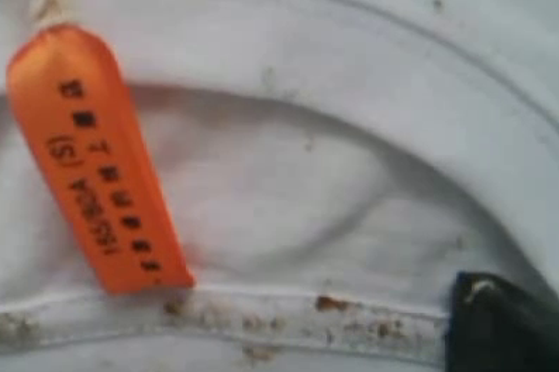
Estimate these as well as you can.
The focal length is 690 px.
<question>left or right of the gripper, the orange neck tag located at (95, 164)?
[A] right
[B] left</question>
<answer>B</answer>
<question>Give the straight-line distance between the ribbed collar located at (200, 350) and the tool tip.</question>
<answer>0.8 cm</answer>
